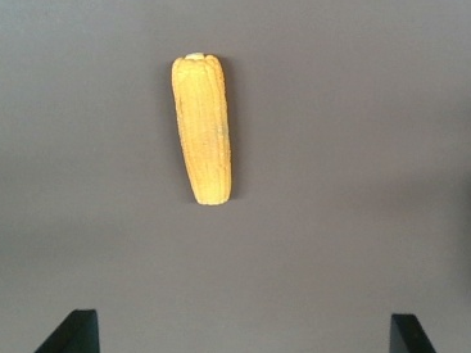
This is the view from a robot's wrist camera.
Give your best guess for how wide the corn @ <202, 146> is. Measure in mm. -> 49 millimeters
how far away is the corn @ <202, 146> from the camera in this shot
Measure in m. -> 0.493 meters
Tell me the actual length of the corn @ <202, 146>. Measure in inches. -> 6.1 inches
